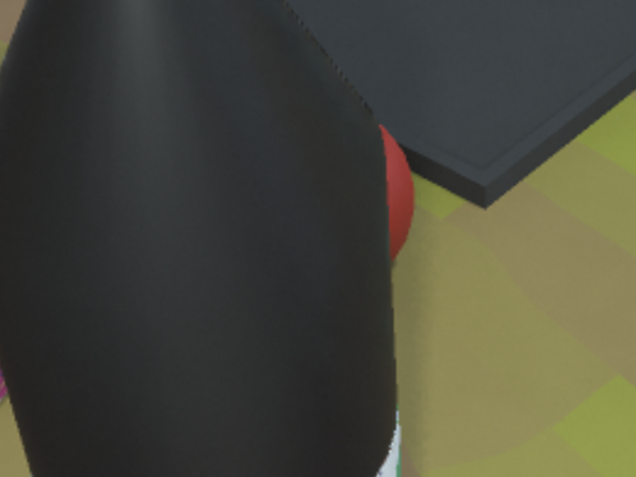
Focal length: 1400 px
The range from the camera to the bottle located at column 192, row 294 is 10.3 inches.
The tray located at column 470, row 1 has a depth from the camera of 30.3 inches.
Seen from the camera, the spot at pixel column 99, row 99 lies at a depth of 10.0 inches.
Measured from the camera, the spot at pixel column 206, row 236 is 10.3 inches away.
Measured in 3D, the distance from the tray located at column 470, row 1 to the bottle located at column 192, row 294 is 21.1 inches.
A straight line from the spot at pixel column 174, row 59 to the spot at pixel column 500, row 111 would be 17.8 inches long.
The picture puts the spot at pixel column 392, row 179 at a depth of 22.2 inches.
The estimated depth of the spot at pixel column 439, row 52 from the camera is 28.8 inches.
